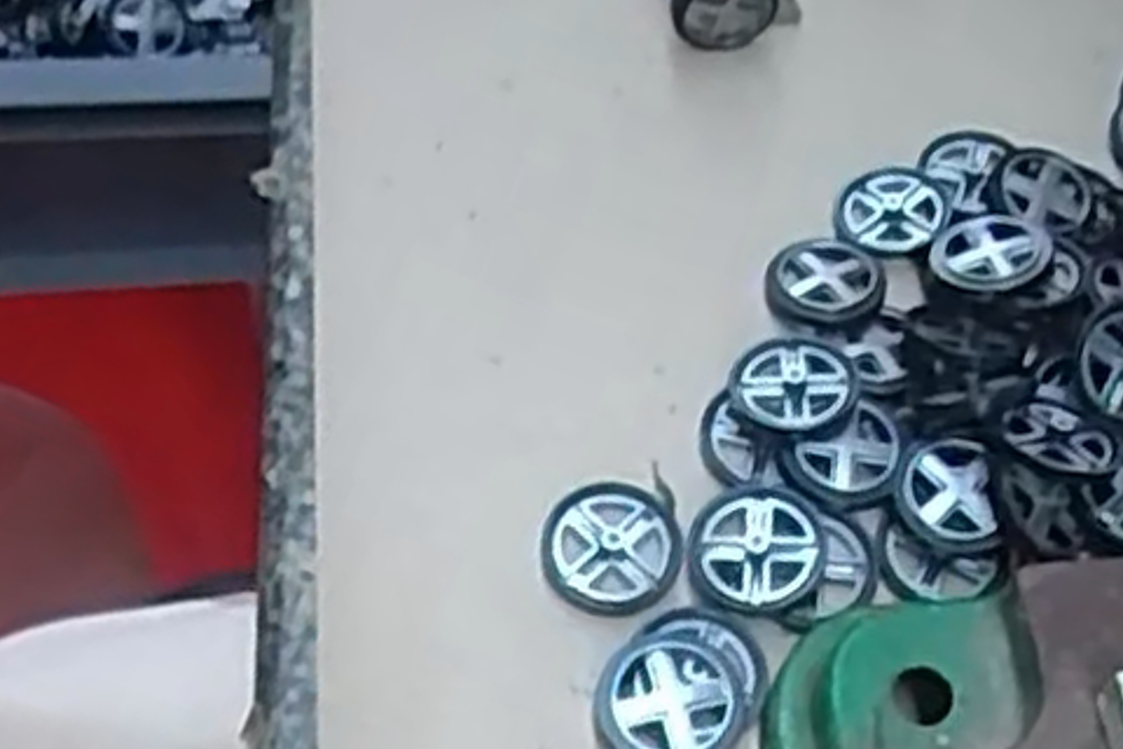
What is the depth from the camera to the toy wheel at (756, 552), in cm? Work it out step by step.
Opposite edges: (687, 552), (826, 552)
Real size across the view ≈ 2.8 cm
Size in the image = 826 - 687 = 139 px
Focal length ≈ 1590 px
Depth = focal length × real size / size in the image = 1590 × 2.8 / 139 = 32.0 cm
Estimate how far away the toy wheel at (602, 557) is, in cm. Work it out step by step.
Opposite edges: (539, 548), (682, 548)
Real size across the view ≈ 2.9 cm
Size in the image = 682 - 539 = 143 px
Depth = focal length × real size / size in the image = 1590 × 2.9 / 143 = 32.2 cm
